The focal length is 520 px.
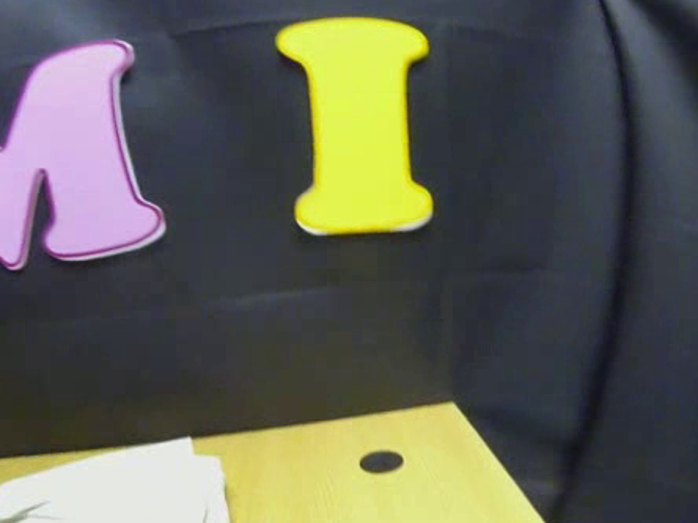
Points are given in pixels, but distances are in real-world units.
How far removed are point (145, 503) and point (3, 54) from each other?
2.106 ft

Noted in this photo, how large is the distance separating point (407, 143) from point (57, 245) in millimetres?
445

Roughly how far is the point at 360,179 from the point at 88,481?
0.51 meters

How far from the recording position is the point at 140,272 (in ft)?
1.91

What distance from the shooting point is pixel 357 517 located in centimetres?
46.2

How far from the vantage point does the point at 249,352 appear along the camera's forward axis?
64.7 cm

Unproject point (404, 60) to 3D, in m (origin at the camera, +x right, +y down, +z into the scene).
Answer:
(0.075, -0.290, 0.585)

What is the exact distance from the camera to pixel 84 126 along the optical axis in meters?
0.52

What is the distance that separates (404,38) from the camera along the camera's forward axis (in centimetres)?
58.0

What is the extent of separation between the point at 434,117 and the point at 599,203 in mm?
263

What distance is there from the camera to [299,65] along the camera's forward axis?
0.56m

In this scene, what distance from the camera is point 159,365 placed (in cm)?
62.8

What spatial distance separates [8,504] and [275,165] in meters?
0.53

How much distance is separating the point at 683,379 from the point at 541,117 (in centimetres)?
43.4

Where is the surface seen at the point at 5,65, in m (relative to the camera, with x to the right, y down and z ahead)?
(-0.392, -0.316, 0.479)

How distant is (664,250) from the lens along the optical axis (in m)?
0.60

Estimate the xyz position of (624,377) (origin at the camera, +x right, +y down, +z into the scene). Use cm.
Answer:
(40.4, 15.9, 63.7)

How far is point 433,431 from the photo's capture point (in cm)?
64.7
